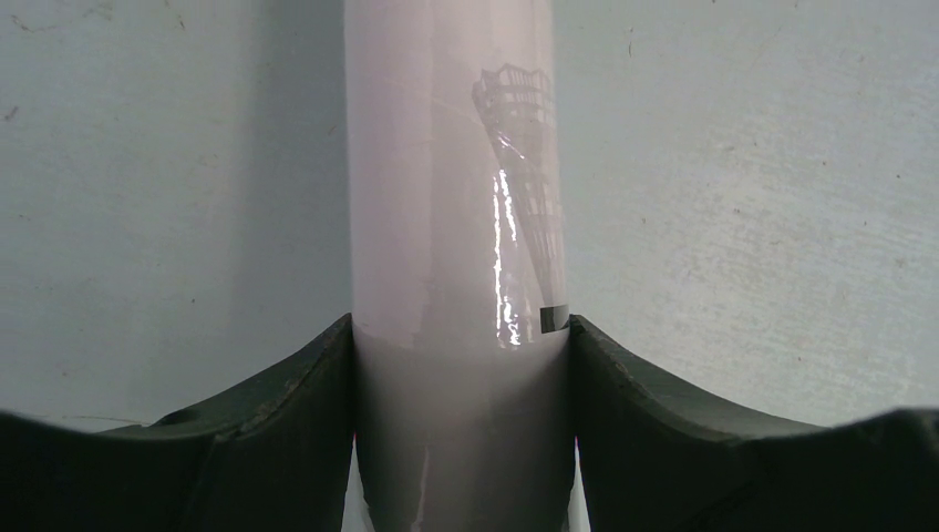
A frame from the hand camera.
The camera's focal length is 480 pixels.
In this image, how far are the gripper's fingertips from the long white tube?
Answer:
about 4.7 centimetres
